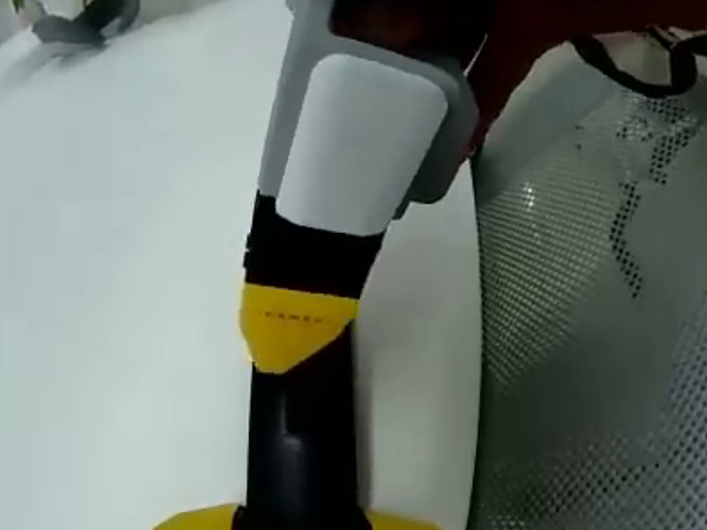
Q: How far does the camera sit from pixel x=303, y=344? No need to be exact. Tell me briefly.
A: Roughly 0.10 m from the viewpoint.
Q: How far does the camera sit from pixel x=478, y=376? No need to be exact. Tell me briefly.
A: Roughly 0.15 m from the viewpoint.
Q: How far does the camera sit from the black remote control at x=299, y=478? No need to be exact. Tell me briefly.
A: Roughly 0.10 m from the viewpoint.
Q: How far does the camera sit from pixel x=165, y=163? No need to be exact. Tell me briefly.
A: Roughly 0.21 m from the viewpoint.
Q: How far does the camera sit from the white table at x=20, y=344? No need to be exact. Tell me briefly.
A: Roughly 0.13 m from the viewpoint.
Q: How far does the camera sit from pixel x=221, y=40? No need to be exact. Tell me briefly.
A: Roughly 0.35 m from the viewpoint.
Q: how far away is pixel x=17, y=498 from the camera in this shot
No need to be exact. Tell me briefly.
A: 0.09 m, roughly.
